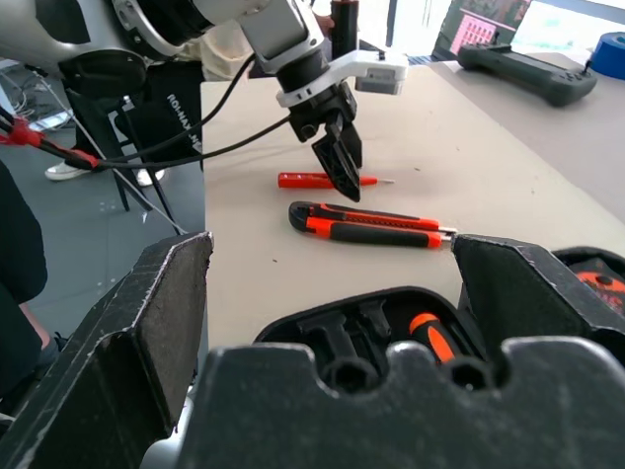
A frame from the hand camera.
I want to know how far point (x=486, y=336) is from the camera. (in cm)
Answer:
~9.0 cm.
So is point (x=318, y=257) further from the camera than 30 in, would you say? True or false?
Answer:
False.
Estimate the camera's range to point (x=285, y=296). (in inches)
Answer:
~12.0 in.
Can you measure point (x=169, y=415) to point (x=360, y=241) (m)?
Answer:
~0.286 m.
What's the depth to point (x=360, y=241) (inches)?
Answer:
~13.5 in.
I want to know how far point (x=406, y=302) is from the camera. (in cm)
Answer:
~27.5 cm.
